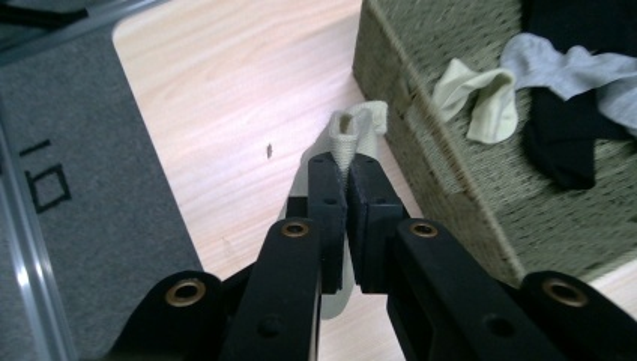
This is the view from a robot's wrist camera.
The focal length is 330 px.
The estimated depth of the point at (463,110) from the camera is 0.35 metres.
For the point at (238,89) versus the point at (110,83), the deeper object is the point at (110,83).
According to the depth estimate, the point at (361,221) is 0.09 metres from the camera.
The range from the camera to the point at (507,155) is 0.35 metres.
